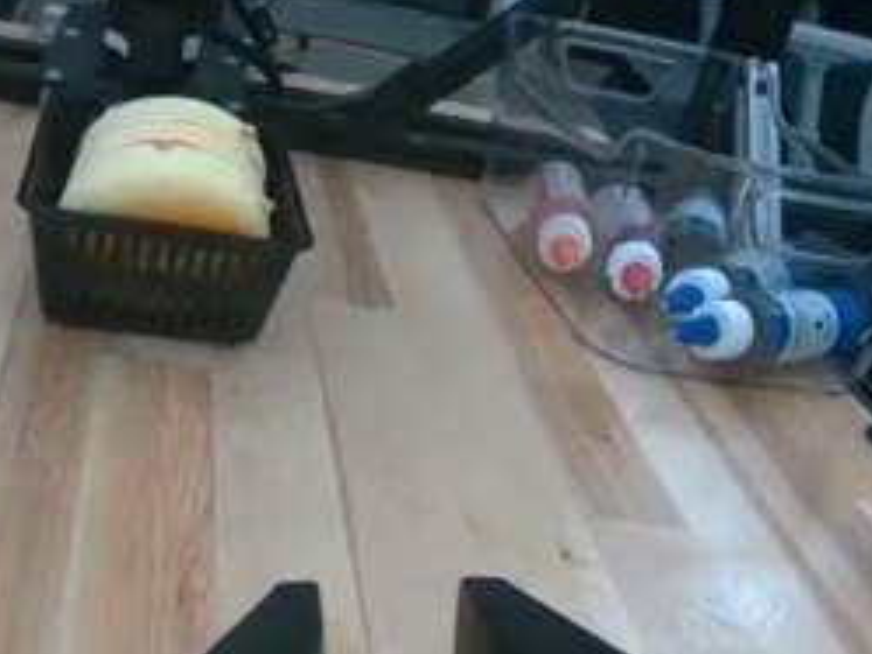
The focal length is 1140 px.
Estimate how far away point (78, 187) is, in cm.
42.7
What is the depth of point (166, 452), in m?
0.396
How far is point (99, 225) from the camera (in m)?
0.425
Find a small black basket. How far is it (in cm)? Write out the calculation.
Location: (138, 278)
Edge pixels: (20, 201), (299, 255)
Size in the image = sqrt((299 - 20)^2 + (255 - 201)^2) = 284 px
Physical size ≈ 10.7 cm
Depth = focal length * physical size / size in the image = 1140 * 10.7 / 284 = 43.0 cm
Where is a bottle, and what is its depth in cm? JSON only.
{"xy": [786, 327], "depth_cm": 54.1}
